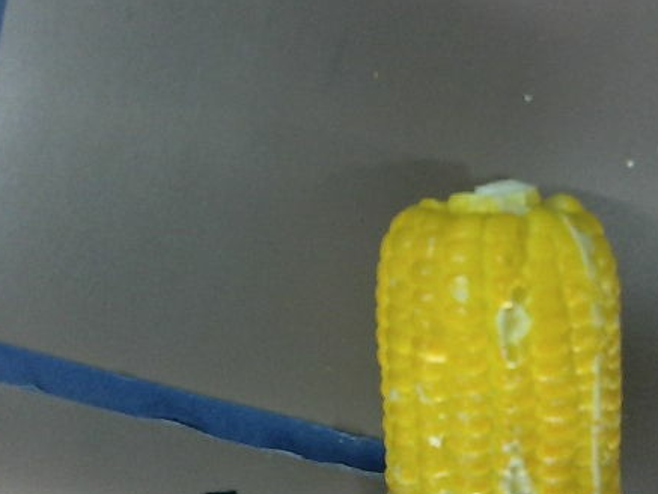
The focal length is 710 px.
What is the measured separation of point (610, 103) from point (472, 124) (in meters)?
0.034

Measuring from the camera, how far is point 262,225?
7.08 inches

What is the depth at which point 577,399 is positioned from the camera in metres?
0.132

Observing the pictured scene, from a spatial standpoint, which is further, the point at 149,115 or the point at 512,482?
the point at 149,115

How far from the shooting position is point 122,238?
18.4 cm

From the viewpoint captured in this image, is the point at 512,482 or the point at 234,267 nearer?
the point at 512,482

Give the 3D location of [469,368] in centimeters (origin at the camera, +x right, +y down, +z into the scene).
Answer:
(2.7, 2.3, 13.3)

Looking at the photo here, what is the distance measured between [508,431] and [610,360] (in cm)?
2.6

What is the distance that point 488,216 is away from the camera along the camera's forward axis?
0.135 metres

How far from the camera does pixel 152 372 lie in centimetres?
18.8

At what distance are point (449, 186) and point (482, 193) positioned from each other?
0.029 m

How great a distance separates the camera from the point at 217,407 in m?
0.187

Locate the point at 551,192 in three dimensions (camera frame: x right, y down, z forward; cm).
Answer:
(5.5, -1.4, 17.0)

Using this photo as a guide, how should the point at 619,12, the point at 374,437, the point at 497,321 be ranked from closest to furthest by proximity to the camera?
the point at 497,321 → the point at 619,12 → the point at 374,437

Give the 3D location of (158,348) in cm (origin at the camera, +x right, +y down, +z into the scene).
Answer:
(-4.4, 2.6, 18.7)

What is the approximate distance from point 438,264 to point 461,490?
45 millimetres

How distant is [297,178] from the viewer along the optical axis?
0.177 meters

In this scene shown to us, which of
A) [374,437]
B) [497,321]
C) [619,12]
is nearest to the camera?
[497,321]

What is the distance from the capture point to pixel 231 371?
186mm

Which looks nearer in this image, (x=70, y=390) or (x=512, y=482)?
(x=512, y=482)

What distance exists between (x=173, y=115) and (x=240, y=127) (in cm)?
1.6

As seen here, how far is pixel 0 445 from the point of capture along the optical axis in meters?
0.195

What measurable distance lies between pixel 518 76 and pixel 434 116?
0.023 metres
